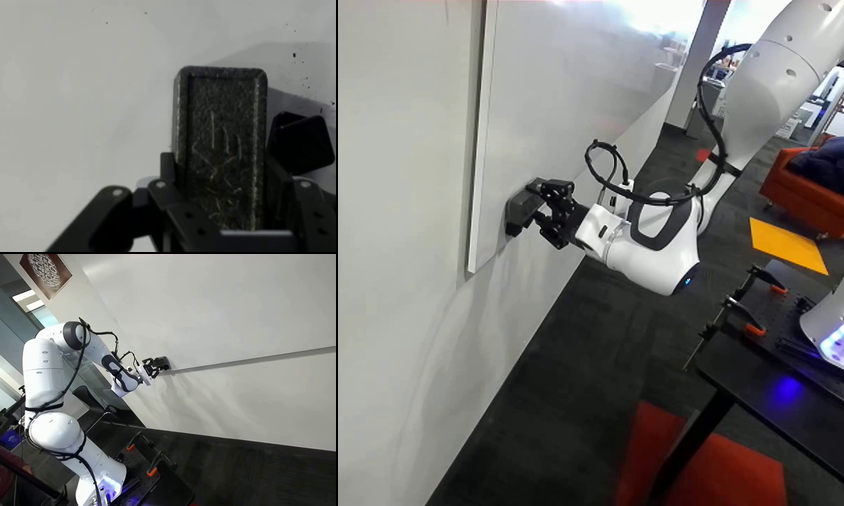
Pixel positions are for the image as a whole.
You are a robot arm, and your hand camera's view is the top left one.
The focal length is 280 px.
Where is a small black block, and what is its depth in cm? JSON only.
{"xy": [302, 145], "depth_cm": 17.2}
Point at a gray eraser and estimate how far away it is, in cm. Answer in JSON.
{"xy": [222, 111], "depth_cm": 15.1}
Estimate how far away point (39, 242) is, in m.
0.173
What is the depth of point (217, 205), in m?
0.150
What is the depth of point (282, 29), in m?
0.193
